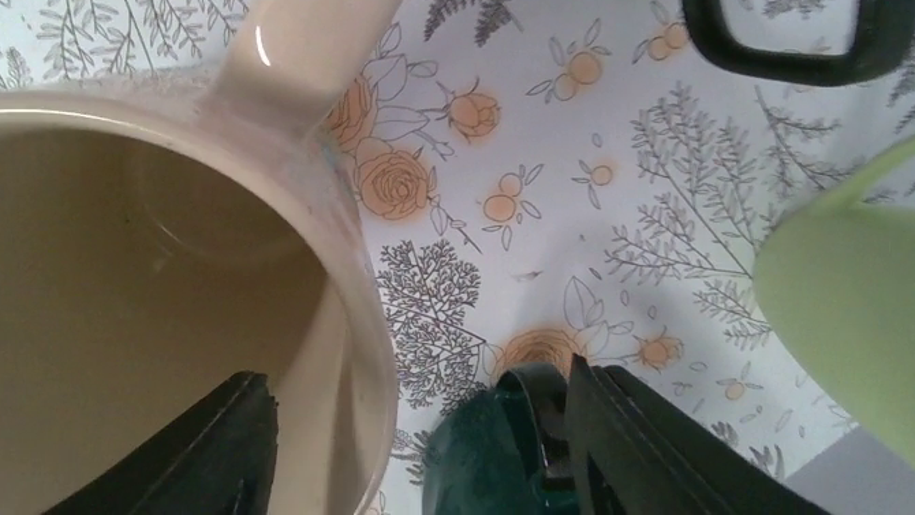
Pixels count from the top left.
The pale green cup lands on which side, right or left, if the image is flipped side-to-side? left
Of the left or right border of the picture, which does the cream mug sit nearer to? left
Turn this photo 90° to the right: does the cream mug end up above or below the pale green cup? above
